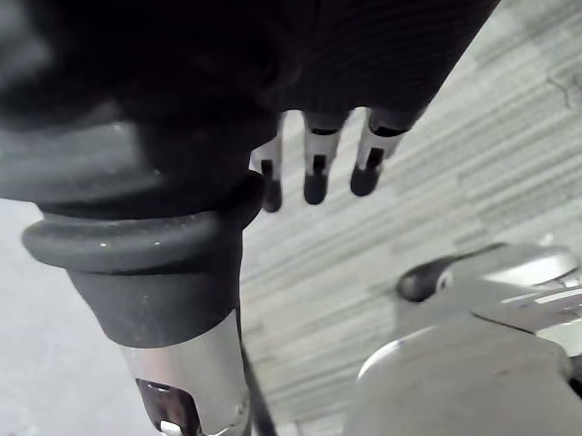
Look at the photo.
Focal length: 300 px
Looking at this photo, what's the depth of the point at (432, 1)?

5.6cm.

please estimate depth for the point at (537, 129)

52.7cm.

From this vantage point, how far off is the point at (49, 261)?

5.8cm.

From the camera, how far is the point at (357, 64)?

6.6cm.

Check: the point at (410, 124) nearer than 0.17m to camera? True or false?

True.

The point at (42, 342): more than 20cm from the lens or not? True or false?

True.

